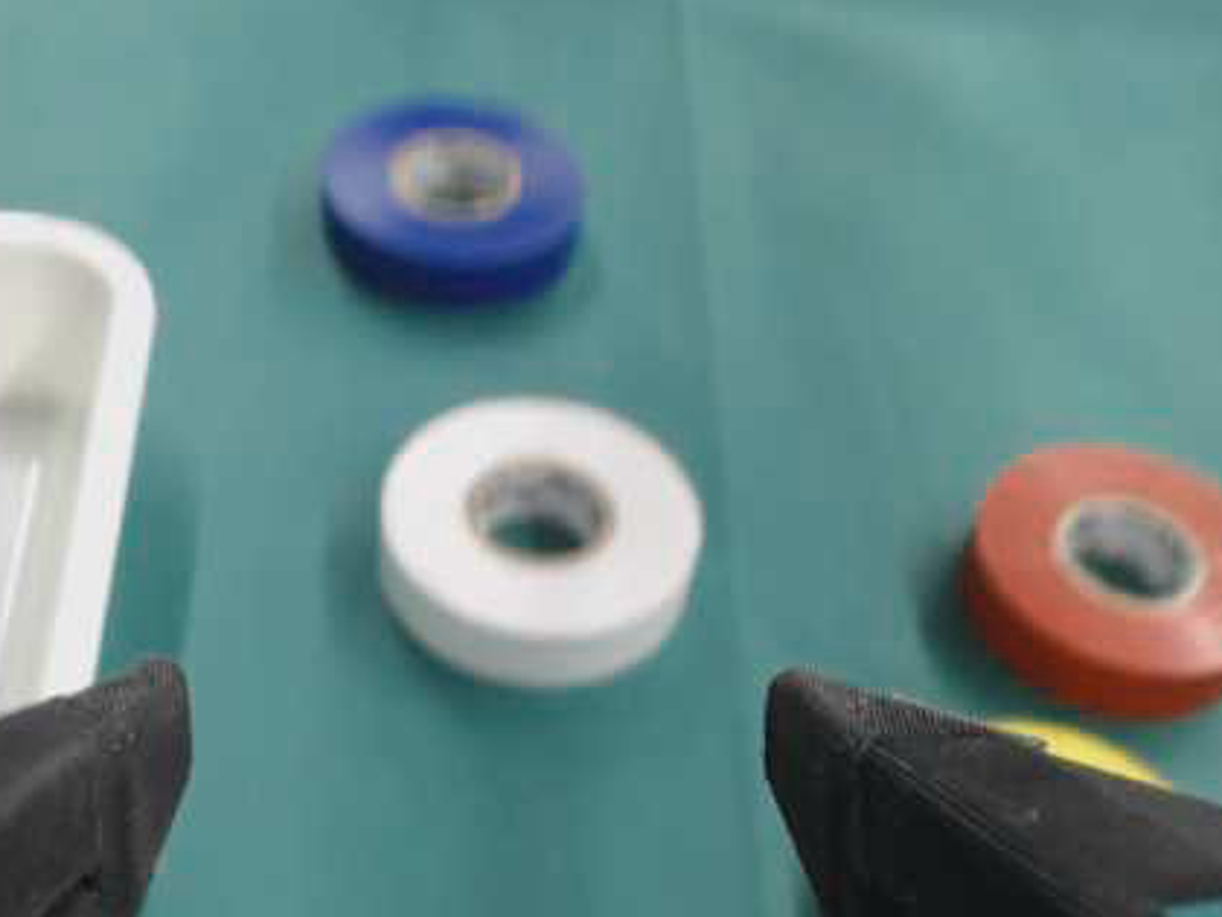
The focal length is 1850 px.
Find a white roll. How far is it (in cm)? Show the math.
Position in the image: (542, 522)
Edge pixels: (382, 541), (699, 541)
Apparent size = 699 - 382 = 317 px
Real size: about 7.4 cm
Depth = focal length * real size / apparent size = 1850 * 7.4 / 317 = 43.2 cm
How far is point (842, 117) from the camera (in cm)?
58.2
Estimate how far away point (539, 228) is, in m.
0.501
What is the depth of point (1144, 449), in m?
0.493
